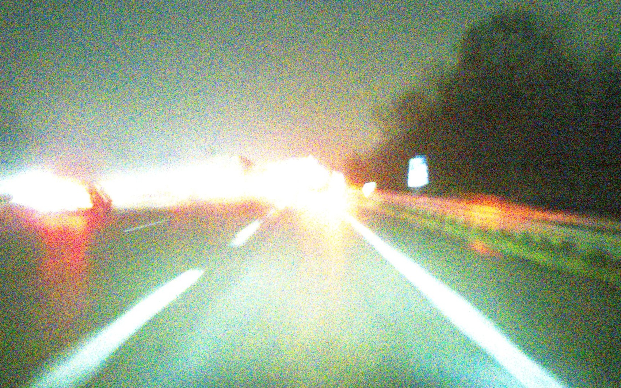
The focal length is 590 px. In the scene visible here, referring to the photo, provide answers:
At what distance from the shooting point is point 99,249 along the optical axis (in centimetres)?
1378

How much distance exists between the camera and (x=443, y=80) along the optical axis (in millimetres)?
38787

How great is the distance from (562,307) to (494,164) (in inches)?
881

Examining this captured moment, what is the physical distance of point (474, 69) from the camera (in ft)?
129

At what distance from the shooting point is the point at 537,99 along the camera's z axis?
26.5 meters

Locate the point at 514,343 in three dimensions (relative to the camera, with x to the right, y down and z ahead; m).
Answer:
(2.02, 1.41, 5.83)

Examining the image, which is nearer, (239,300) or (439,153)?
(239,300)

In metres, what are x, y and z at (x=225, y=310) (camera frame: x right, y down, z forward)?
(-1.03, 1.34, 7.16)

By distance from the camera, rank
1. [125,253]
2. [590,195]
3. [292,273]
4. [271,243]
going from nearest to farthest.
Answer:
[292,273] → [125,253] → [271,243] → [590,195]

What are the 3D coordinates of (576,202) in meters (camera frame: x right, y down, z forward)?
(10.61, 0.32, 23.34)

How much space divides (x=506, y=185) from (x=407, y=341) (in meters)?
23.7

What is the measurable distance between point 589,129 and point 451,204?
566 inches

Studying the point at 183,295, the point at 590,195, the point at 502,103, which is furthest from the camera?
the point at 502,103

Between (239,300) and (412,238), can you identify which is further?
(412,238)

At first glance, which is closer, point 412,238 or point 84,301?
point 84,301

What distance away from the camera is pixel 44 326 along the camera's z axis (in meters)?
6.41

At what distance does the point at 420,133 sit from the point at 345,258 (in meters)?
26.6

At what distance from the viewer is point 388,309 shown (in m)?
7.38

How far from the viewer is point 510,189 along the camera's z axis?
90.9 ft

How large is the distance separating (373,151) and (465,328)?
3168 cm

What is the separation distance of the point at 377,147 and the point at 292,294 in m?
30.1

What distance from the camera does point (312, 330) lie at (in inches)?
253

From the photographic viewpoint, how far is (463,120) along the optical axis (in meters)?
36.3
